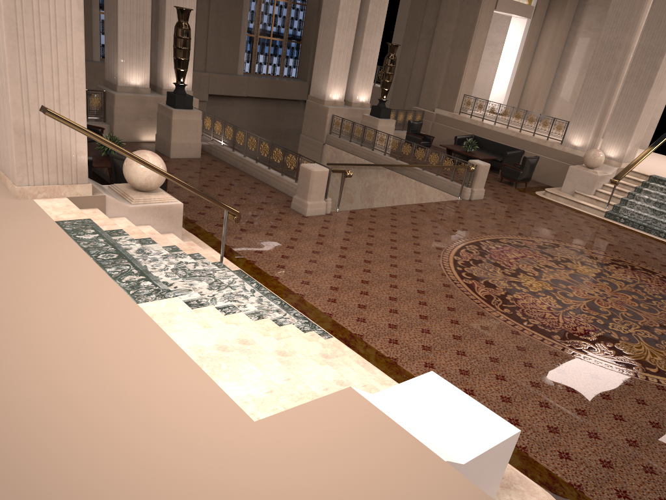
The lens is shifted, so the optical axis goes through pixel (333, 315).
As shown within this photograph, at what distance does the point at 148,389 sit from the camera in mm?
3400

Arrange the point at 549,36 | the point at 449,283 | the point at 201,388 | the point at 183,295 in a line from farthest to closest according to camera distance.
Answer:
the point at 549,36 → the point at 449,283 → the point at 183,295 → the point at 201,388

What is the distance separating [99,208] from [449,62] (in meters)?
15.1

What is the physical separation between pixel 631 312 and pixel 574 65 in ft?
51.6

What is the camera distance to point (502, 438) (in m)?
3.83

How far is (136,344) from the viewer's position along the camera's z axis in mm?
3806

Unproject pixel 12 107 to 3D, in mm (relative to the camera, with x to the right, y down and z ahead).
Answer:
(-2996, -1945, 5360)

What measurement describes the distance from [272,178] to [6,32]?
6.36 metres

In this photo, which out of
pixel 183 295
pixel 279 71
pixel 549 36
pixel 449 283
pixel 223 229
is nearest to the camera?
pixel 183 295

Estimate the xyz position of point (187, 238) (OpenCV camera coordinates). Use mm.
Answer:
(-1865, -990, 7351)

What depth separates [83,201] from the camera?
615cm

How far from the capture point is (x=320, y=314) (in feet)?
22.2

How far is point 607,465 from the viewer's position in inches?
201

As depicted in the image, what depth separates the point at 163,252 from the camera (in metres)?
5.85

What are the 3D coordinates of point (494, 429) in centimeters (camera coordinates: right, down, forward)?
(110, 77, 391)

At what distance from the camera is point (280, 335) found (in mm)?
5007

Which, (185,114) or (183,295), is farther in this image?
(185,114)

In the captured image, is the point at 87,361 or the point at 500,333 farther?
the point at 500,333

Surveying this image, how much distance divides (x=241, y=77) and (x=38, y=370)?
19668 millimetres

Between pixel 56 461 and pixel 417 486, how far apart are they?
6.00 ft

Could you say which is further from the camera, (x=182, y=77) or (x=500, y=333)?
(x=182, y=77)

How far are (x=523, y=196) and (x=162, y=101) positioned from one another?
883cm

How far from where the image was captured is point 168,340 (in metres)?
3.91
